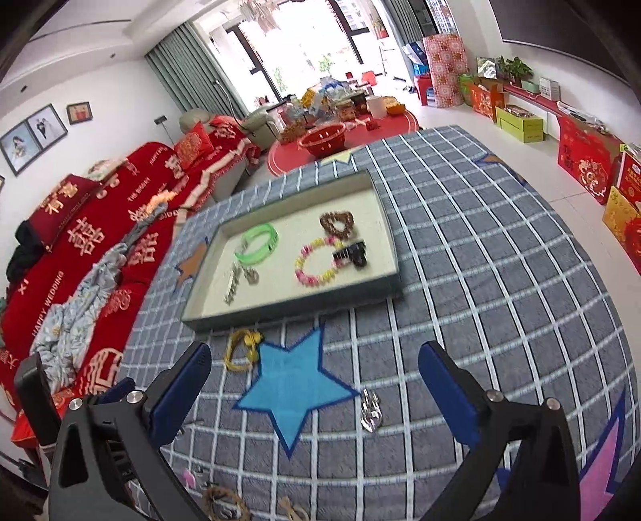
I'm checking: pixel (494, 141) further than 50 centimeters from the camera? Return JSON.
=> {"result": true}
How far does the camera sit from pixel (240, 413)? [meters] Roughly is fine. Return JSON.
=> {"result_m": 0.22}
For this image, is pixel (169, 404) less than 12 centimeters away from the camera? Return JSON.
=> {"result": true}
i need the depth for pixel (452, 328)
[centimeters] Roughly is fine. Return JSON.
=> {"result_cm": 19}
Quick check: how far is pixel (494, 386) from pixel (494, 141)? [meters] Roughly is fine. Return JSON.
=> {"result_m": 1.80}
